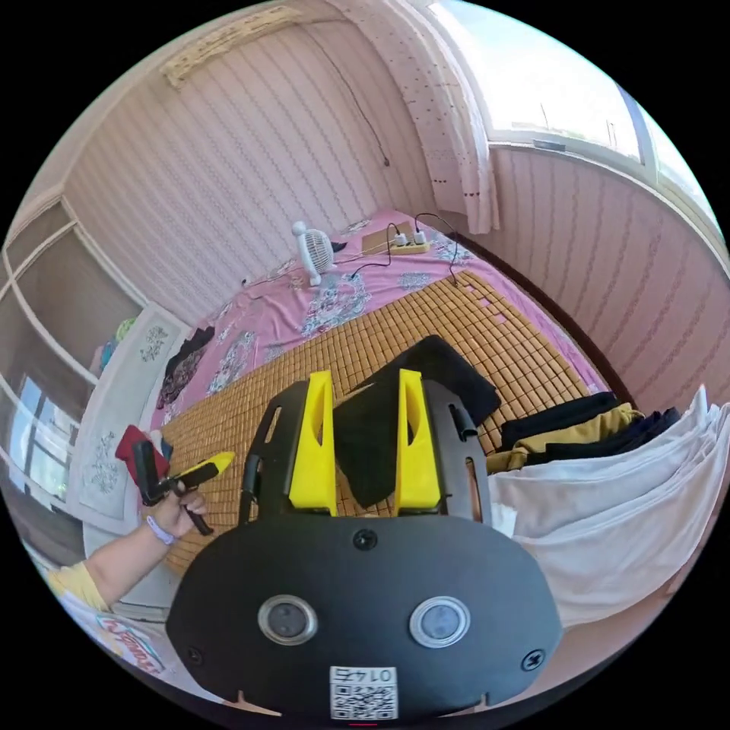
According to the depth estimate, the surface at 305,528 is 4.6cm from the camera.
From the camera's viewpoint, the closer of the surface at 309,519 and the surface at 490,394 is the surface at 309,519.
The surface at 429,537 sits 4.3cm from the camera.
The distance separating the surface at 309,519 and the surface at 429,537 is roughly 3.2cm.
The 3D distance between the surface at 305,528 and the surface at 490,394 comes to 34.6cm.
